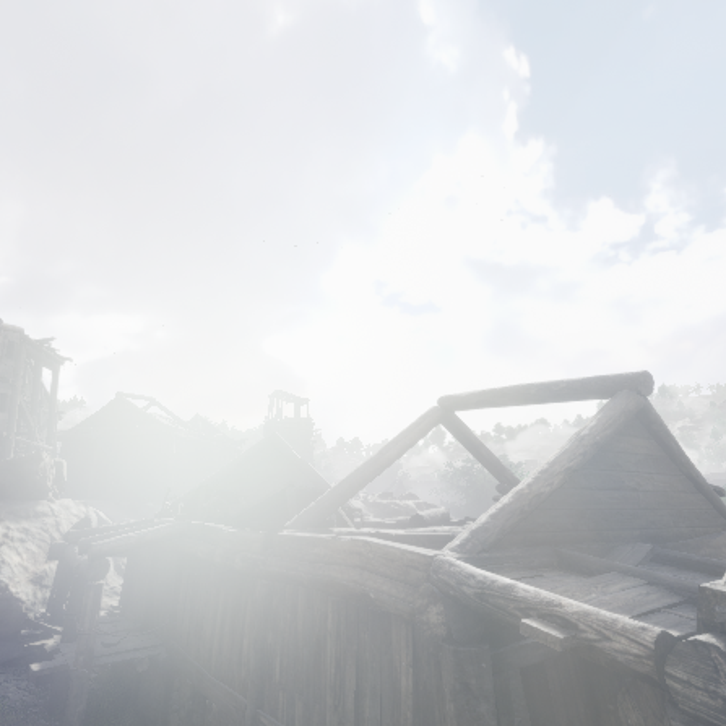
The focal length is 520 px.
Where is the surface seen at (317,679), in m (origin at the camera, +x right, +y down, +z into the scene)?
(-0.75, 4.78, 7.97)

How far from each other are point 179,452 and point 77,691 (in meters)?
30.0

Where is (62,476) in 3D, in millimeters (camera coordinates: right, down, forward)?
(-13892, 5205, 22539)

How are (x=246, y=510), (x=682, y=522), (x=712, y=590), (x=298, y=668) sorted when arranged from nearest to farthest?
(x=712, y=590) → (x=298, y=668) → (x=682, y=522) → (x=246, y=510)

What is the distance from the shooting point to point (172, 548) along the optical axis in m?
13.6

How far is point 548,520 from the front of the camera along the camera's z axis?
7.89m

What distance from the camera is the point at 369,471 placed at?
1168 centimetres

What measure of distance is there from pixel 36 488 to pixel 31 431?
31.6 feet

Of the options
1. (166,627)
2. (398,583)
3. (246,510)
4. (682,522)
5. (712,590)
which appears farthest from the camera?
(166,627)

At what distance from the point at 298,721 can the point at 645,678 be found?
5.76m

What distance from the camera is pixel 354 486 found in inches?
447

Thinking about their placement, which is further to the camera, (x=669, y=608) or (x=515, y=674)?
(x=515, y=674)

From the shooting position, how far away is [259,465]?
20216mm

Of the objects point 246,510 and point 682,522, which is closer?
point 682,522

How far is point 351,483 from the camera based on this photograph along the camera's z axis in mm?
11354

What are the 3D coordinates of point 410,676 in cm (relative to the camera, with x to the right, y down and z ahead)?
(51, 375, 645)

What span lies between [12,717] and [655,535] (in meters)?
14.9

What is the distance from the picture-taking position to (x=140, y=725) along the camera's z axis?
1284cm

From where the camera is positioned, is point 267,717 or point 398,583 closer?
point 398,583

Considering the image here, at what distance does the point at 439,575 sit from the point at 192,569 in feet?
28.3

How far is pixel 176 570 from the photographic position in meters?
13.1

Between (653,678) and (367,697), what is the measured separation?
12.8 ft

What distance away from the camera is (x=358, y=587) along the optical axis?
748 cm
